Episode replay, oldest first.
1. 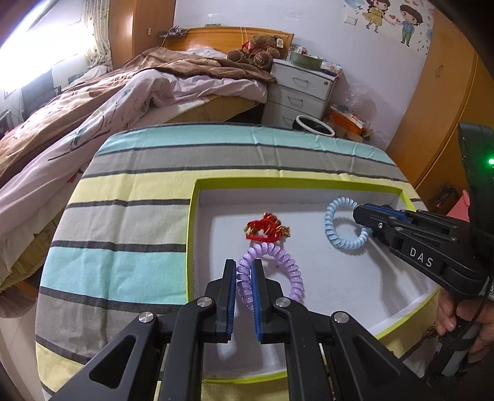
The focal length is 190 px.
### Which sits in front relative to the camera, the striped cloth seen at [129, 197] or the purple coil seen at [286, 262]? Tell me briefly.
Closer: the purple coil

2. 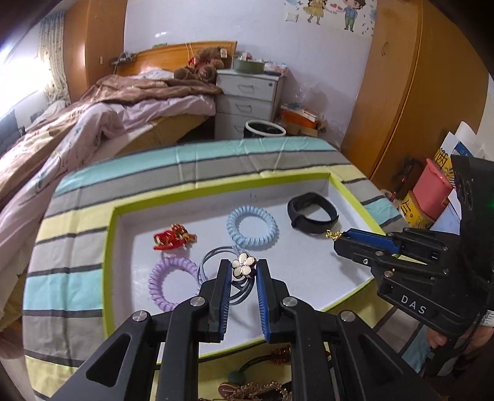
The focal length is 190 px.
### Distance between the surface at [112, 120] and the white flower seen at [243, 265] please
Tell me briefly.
Straight line: 75.6 centimetres.

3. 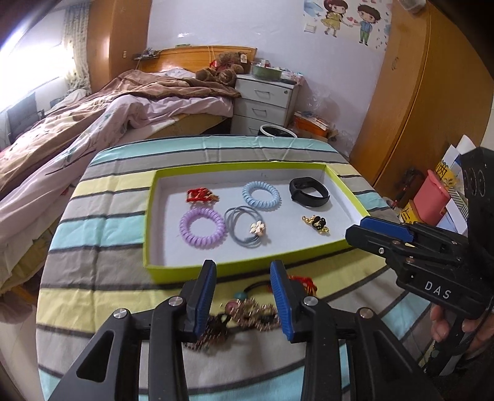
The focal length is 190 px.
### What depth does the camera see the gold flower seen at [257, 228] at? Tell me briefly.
Roughly 20.8 centimetres from the viewpoint.

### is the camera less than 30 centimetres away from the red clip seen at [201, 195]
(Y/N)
Y

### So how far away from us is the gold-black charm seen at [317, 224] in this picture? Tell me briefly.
23.0 centimetres.

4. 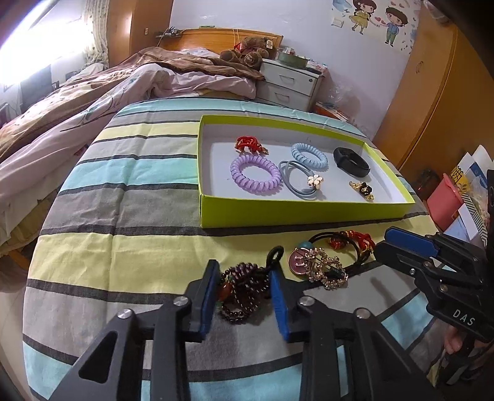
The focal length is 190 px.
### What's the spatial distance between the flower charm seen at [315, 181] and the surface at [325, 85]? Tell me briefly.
Roughly 156.1 centimetres.

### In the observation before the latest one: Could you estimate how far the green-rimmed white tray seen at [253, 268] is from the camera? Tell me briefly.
Its depth is about 17.8 centimetres.

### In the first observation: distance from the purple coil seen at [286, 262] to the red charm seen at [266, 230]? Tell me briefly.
roughly 3.2 centimetres

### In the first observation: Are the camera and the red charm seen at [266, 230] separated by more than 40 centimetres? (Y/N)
N

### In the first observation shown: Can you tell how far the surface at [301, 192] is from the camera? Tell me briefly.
The surface at [301, 192] sits about 18.5 centimetres away.

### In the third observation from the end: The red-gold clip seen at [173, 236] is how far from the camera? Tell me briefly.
Maybe 16.5 centimetres.

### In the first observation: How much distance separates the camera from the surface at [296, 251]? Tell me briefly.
Roughly 16.0 centimetres.

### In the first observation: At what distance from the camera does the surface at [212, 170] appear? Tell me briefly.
The surface at [212, 170] sits about 21.4 centimetres away.

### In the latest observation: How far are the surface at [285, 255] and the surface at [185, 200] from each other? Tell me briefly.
Around 9.6 centimetres.

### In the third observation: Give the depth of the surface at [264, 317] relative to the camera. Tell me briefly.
Roughly 15.2 centimetres from the viewpoint.

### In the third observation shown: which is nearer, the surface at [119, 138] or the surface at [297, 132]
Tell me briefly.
Should be the surface at [119, 138].

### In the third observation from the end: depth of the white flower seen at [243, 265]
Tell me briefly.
About 11.6 centimetres.

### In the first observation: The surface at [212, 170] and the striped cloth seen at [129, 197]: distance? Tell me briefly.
About 9.9 centimetres, straight-line.

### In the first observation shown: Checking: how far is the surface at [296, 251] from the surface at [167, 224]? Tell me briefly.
It comes to 11.7 centimetres.

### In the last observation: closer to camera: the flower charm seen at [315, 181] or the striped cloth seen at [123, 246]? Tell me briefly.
The striped cloth is the nearer one.

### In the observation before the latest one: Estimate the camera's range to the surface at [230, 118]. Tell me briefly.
It's roughly 125.0 centimetres from the lens.

